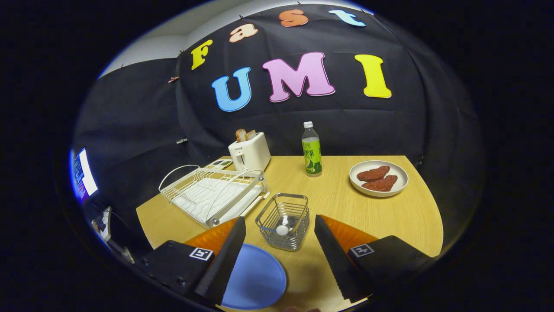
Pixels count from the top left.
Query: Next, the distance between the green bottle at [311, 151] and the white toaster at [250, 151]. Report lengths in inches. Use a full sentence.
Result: The distance separating the green bottle at [311, 151] and the white toaster at [250, 151] is roughly 9 inches.
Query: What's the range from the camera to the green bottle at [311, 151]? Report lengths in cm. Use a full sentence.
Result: The distance from the camera to the green bottle at [311, 151] is 46 centimetres.
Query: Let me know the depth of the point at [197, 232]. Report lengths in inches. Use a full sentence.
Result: Looking through the camera, the point at [197, 232] is about 12 inches away.
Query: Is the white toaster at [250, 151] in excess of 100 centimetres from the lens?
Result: No
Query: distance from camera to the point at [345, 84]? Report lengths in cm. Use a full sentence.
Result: The distance from the camera to the point at [345, 84] is 53 centimetres.
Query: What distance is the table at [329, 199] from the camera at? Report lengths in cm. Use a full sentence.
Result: From the viewpoint of this photo, the table at [329, 199] is 37 centimetres away.
